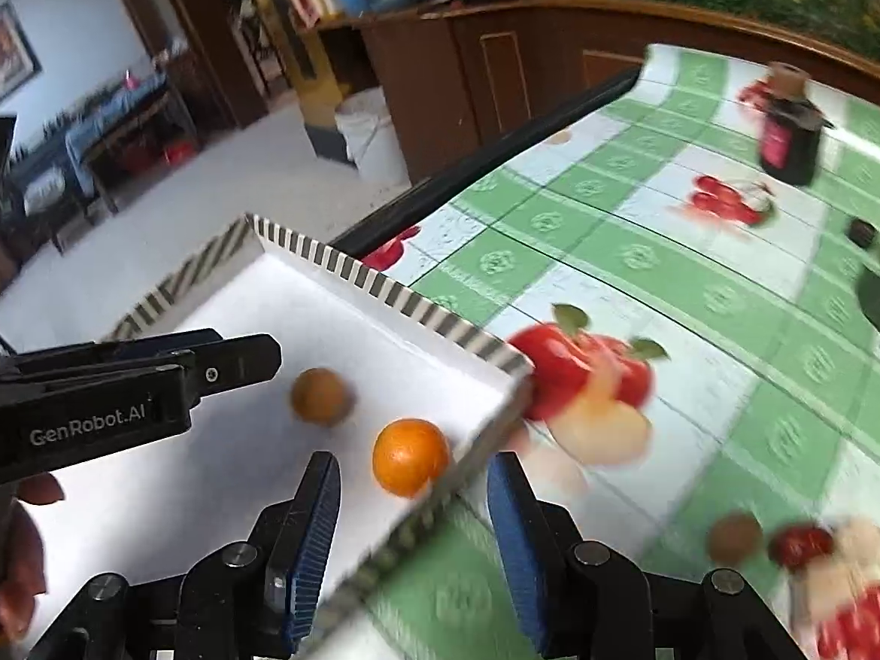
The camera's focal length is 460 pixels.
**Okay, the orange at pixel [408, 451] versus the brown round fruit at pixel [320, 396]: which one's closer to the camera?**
the orange

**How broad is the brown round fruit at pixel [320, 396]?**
3.1 cm

